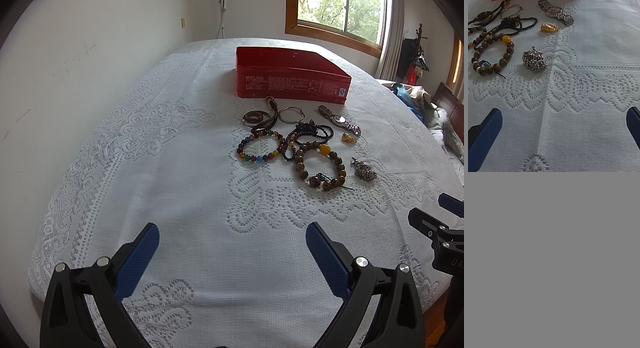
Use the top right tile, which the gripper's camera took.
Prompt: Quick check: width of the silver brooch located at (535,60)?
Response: 26 millimetres.

